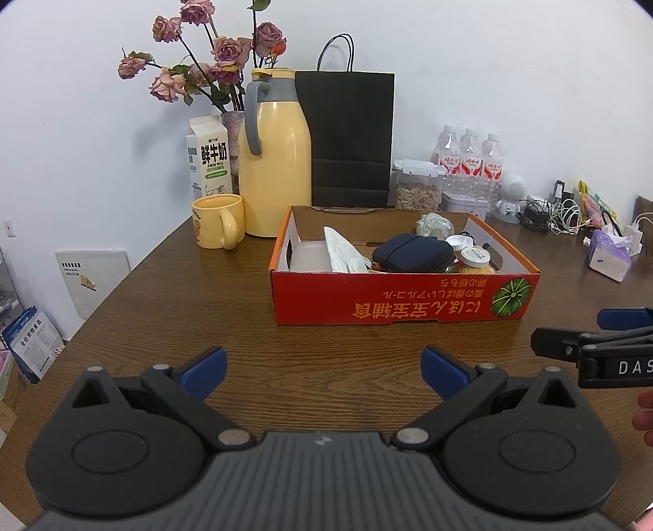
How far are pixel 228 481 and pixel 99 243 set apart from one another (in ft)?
3.71

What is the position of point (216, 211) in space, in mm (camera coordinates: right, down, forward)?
(-179, -103, 479)

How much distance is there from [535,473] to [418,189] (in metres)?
0.65

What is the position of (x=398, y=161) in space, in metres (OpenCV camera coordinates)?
(0.171, -0.260, 0.661)

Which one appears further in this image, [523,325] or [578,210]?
[578,210]

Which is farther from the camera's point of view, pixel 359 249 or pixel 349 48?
pixel 349 48

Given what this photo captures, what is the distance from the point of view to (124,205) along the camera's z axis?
2.600ft

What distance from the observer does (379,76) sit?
0.52 metres

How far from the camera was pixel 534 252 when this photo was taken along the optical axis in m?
0.54

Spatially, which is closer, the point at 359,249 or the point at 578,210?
the point at 359,249

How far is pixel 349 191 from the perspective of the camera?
25.66 inches

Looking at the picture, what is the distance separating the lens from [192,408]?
6.8 cm

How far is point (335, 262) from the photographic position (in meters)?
0.36

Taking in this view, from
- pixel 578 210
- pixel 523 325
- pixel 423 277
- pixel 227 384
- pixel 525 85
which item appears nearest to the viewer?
pixel 227 384

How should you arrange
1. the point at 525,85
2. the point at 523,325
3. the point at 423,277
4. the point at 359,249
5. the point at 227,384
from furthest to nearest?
1. the point at 525,85
2. the point at 359,249
3. the point at 523,325
4. the point at 423,277
5. the point at 227,384

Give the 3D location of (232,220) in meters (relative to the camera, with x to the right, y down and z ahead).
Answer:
(-0.146, -0.084, 0.469)

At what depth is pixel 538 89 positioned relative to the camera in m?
0.58

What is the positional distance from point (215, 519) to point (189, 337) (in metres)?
0.31

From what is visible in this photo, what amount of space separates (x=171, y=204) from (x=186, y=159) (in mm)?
145

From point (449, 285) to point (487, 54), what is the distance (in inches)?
27.26

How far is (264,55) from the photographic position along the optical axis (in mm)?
452

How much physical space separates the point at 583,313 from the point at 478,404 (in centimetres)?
46.1

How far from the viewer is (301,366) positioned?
286mm
